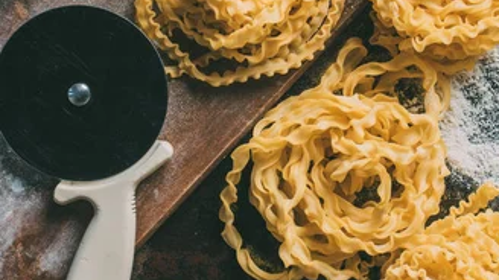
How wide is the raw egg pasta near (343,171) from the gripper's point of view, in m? about 0.089 m
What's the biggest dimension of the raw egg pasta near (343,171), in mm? about 130 mm
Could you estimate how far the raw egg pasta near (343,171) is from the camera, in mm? about 640 mm
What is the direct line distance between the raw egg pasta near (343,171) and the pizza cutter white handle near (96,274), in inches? about 4.9 in
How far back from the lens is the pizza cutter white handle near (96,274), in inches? about 25.1 in
